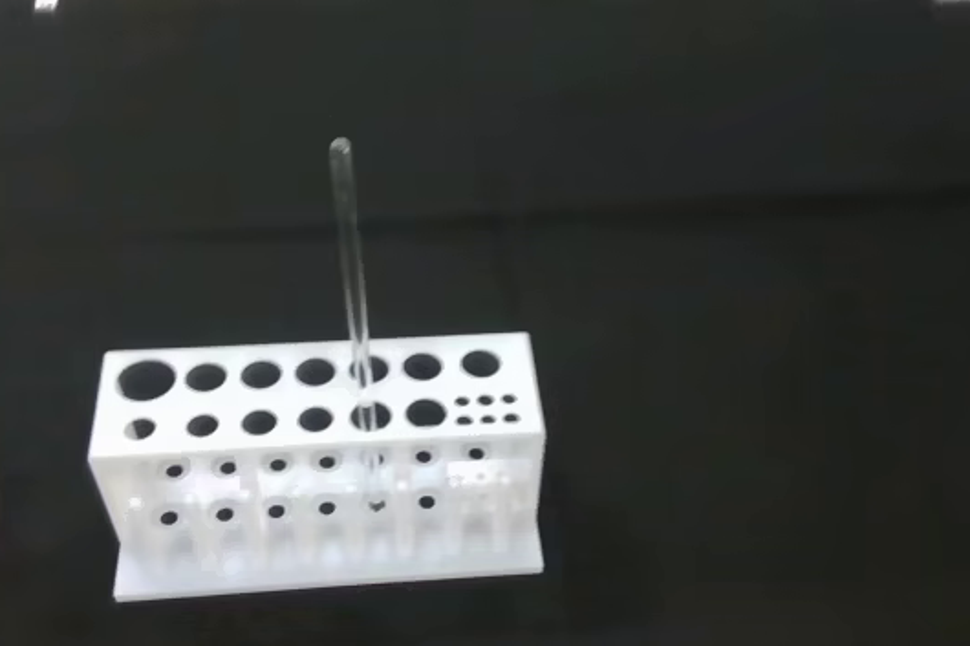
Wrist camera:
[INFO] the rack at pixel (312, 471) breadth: 13.2 centimeters.
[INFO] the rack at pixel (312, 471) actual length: 22.8 centimeters.
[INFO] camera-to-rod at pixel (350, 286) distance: 52.2 centimeters.
